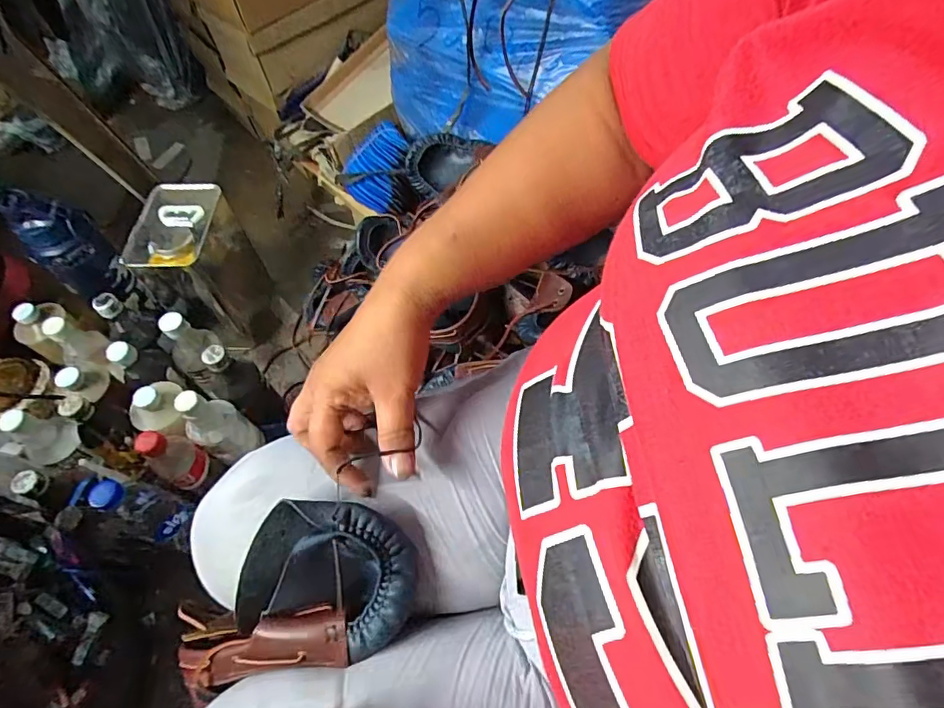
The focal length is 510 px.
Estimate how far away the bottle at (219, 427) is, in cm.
70.1
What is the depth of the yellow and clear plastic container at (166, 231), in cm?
74.2
